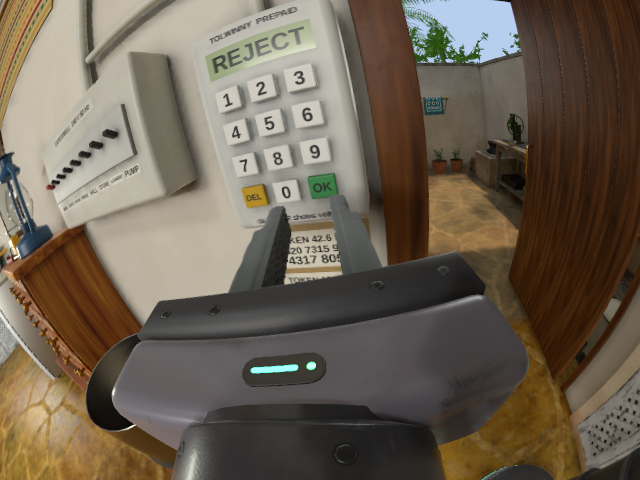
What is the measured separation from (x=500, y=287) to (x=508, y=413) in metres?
1.060

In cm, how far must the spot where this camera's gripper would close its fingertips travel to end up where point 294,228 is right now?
15.6

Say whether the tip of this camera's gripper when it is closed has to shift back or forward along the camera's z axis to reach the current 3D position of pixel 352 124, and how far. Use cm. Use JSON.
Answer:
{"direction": "forward", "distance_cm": 3.1}

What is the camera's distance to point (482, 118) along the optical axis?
3.832 m

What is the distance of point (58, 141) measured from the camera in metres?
0.249

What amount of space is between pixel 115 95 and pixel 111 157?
3.28 inches

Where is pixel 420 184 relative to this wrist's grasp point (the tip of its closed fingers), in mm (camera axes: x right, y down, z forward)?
(120, -44, 76)

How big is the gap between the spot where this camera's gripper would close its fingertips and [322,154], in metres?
0.074

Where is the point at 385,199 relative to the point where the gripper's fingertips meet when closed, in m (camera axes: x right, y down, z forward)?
(0.083, -0.028, 0.093)

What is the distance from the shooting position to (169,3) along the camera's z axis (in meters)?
0.191

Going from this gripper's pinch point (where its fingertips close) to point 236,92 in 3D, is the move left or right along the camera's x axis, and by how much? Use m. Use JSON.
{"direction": "left", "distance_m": 0.074}

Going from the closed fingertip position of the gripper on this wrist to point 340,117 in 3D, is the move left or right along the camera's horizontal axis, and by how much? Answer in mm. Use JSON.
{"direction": "right", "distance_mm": 26}

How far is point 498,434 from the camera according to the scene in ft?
2.470

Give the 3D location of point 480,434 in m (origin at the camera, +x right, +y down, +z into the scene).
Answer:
(0.800, 0.970, 0.797)

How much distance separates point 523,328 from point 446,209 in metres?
2.020

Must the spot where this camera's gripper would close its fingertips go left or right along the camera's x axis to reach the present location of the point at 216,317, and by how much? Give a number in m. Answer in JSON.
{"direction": "left", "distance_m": 0.024}

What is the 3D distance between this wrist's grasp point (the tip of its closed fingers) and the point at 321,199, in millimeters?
76

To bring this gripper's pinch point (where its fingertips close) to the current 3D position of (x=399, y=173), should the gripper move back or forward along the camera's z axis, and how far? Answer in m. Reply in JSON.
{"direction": "forward", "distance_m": 0.075}

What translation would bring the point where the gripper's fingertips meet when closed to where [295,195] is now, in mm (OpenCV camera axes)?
(-17, -27, 66)

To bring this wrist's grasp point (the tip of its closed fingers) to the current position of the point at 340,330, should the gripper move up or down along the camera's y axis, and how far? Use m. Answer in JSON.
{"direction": "down", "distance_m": 0.040}
